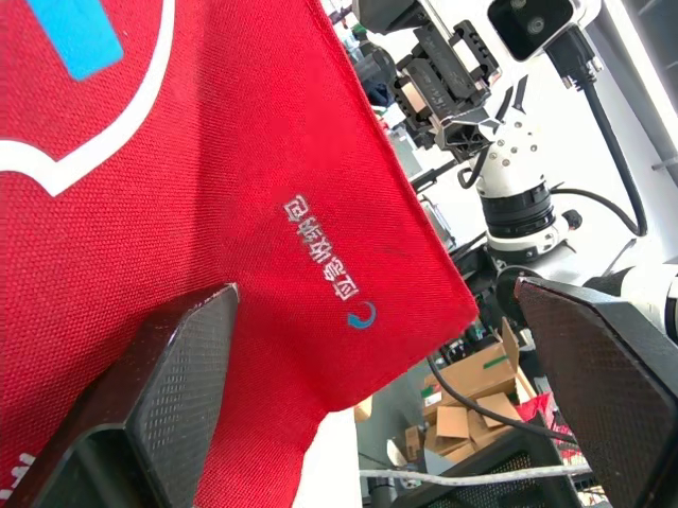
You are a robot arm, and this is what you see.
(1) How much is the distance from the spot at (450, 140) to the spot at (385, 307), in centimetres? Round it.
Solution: About 12 cm.
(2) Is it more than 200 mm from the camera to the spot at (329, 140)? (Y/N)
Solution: N.
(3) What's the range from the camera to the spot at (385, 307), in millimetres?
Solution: About 113 mm.
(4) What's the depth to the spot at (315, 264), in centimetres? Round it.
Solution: About 11 cm.
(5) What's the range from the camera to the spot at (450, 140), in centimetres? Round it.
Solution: About 20 cm.
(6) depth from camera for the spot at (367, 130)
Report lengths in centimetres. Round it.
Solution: About 11 cm.
